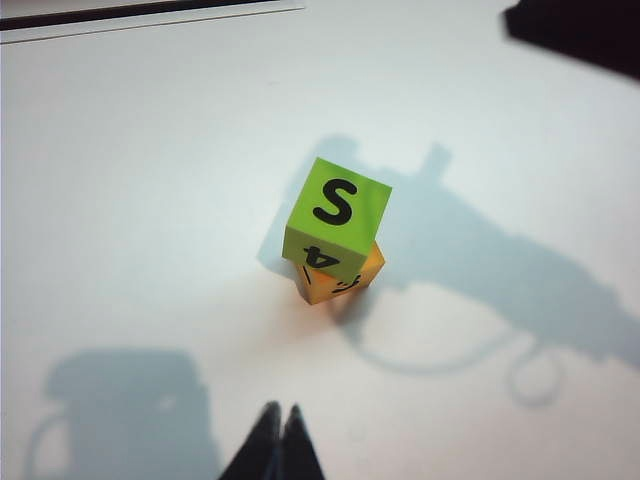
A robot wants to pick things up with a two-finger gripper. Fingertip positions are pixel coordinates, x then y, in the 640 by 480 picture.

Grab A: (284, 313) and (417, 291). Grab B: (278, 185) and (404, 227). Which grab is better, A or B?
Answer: B

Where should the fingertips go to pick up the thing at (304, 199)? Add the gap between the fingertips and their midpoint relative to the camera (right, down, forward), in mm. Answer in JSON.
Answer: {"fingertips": [[266, 236], [394, 214]], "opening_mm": 88, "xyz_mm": [3, -10, 298]}

